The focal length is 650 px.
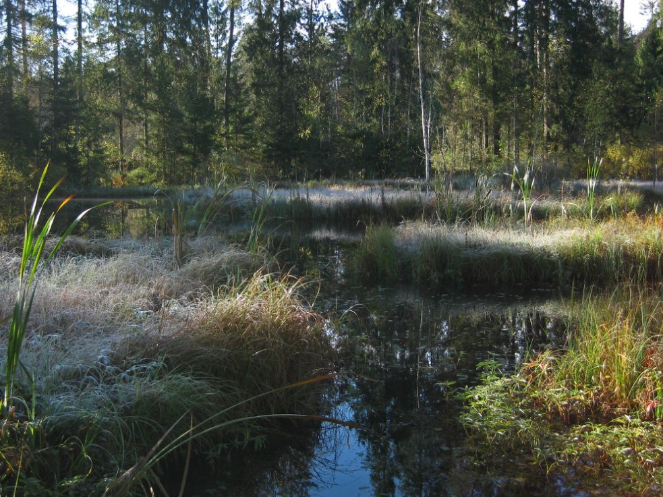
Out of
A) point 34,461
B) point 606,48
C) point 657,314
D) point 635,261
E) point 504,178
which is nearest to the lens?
point 34,461

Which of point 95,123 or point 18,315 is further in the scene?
point 95,123

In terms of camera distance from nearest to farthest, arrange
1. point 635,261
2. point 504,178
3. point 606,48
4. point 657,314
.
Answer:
point 657,314
point 635,261
point 504,178
point 606,48

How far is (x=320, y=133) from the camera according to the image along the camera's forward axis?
89.3 feet

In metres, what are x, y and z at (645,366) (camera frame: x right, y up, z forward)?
(1.97, -0.74, 4.12)

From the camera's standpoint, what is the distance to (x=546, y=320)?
673 cm

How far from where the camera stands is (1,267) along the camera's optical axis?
6240 mm

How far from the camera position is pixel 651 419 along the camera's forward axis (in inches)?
151

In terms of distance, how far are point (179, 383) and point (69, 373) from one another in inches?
24.8

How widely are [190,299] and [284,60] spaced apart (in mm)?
23235

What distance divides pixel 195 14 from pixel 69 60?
5379mm

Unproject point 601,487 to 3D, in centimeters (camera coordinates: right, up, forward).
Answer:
(136, -120, 328)

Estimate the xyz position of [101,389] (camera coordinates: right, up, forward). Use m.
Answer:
(-1.28, -0.78, 3.59)

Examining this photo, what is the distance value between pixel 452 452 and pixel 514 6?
24889 millimetres

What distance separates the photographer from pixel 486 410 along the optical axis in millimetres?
4156

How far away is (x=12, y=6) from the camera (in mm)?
23479

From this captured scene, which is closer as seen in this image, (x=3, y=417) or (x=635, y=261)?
(x=3, y=417)

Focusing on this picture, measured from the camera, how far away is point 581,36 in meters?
25.4

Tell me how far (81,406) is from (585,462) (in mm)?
2704

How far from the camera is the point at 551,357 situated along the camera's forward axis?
14.6 ft

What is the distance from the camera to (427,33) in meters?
23.8

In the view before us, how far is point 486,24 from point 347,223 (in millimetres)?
13802

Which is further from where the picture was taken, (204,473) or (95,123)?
(95,123)
